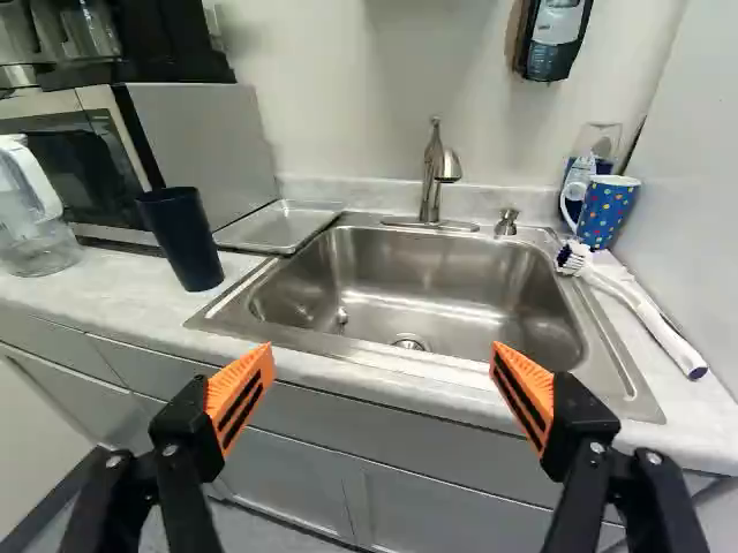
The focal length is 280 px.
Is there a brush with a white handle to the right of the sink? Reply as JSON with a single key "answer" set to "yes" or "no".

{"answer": "yes"}

Which is nearer to us in this shot, pixel column 537, row 281 or pixel column 266, row 166?

It looks like pixel column 537, row 281 is nearer.

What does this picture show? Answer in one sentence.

It shows a stainless steel sink set into a light countertop, with two orange-tipped gripper fingers in the foreground.

Need the closer of the microwave at pixel column 202, row 144 and the counter at pixel column 137, row 295 to the camera.

The counter is in front.

Which is closer to the camera if you compare pixel column 107, row 164 and the small pump at pixel column 505, row 222?

Pixel column 107, row 164, it seems.

From the camera's point of view, is pixel column 122, row 358 or pixel column 362, row 335 farther away?

Farther: pixel column 362, row 335

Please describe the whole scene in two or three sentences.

A metal sink with a faucet sits in a pale counter above grey cabinets. On the left are a clear pitcher, a dark cup, a metal tray and a microwave, while a patterned mug and a white scrub brush are on the right. A dispenser hangs on the wall above, and two black gripper arms with orange tips reach in from the bottom.

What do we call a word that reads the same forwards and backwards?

A word that reads the same in both directions is called a palindrome.

